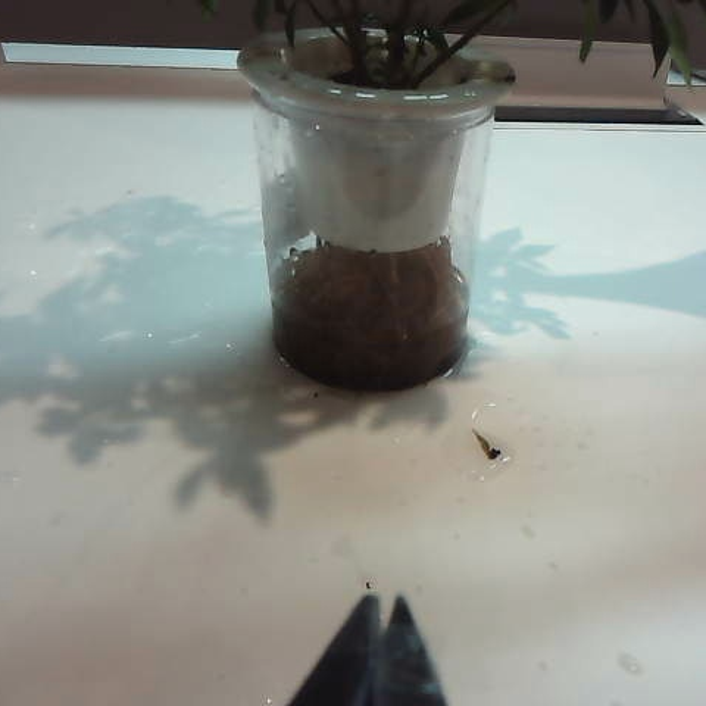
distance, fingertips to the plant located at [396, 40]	22.4 cm.
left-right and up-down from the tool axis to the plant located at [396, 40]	1.3 cm left; 6.0 cm up.
